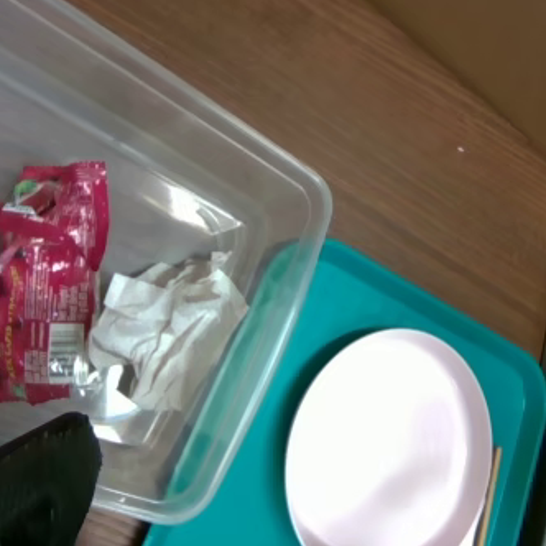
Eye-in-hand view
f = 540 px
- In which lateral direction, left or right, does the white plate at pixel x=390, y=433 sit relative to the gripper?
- For alignment with the white plate at pixel x=390, y=433, the direction of travel is right.
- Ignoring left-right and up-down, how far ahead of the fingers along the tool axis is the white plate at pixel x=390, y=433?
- The fingertips would draw even with the white plate at pixel x=390, y=433 after a forward move of 23.7 cm.
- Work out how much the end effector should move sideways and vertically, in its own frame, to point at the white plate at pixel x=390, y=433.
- The alignment correction needed for the white plate at pixel x=390, y=433 in the end effector's frame is 2.8 cm to the right and 23.3 cm down.
